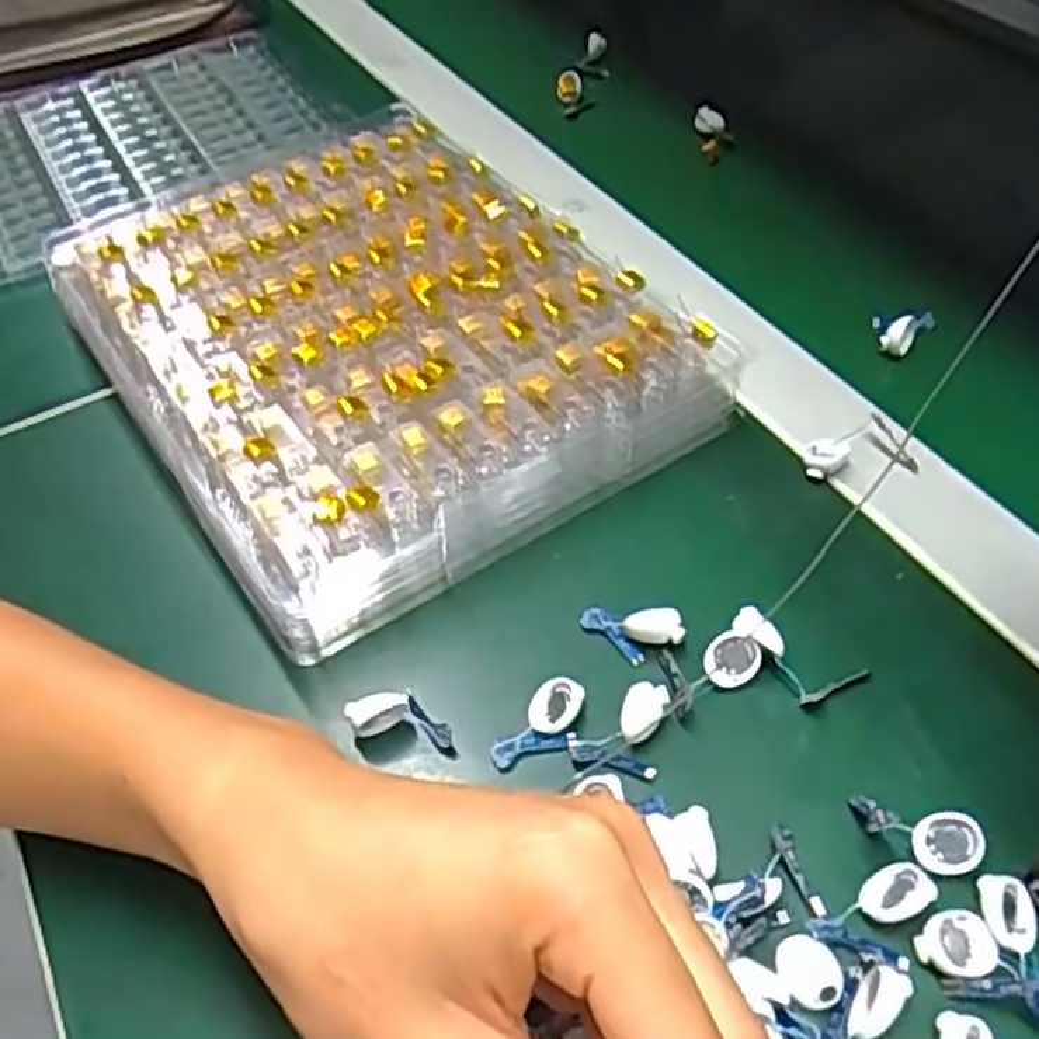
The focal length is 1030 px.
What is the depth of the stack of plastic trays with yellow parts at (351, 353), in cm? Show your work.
Endpoints: (252, 606), (724, 334)
Physical size ≈ 22.7 cm
Size in the image = √((724 - 252)² + (606 - 334)²) = 545 px
Distance = focal length × physical size / size in the image = 1030 × 22.7 / 545 = 42.9 cm
